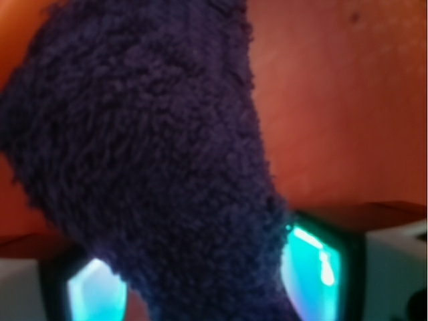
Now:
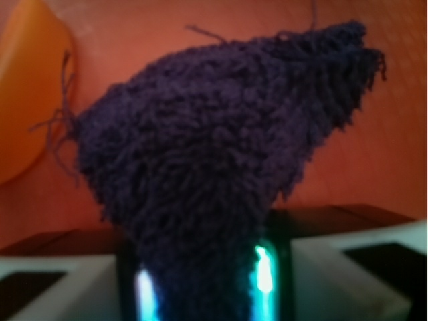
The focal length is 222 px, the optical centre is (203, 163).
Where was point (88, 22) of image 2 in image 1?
out of view
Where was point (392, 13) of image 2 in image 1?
out of view
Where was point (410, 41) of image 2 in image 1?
out of view
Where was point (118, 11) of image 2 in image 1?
out of view
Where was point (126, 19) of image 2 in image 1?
out of view
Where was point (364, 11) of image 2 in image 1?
out of view
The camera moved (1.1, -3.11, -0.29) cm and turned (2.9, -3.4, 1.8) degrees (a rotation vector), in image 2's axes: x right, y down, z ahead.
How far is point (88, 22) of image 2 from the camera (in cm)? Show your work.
Match in image 1: out of view, so can't triangulate
Depth by eye ≈ 5.6 cm
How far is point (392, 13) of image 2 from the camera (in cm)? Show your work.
Match in image 1: out of view, so can't triangulate
Depth by eye ≈ 6.2 cm
